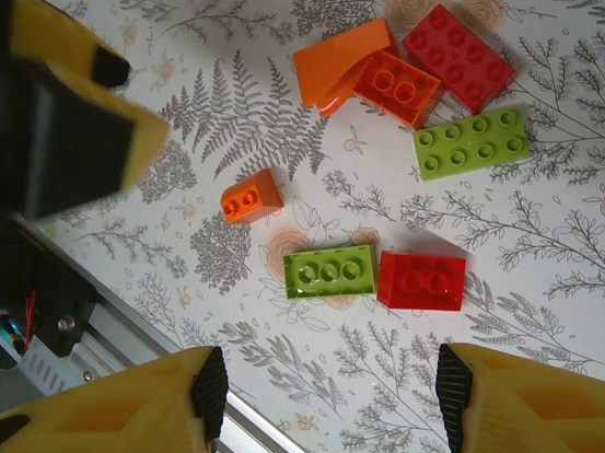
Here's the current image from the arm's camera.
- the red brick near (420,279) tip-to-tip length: 2.0 inches
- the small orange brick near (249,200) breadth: 1.1 inches
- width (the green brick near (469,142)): 1.3 inches
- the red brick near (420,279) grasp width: 1.3 inches
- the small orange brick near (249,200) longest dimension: 1.7 inches
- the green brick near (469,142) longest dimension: 2.5 inches
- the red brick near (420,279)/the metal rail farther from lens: the metal rail
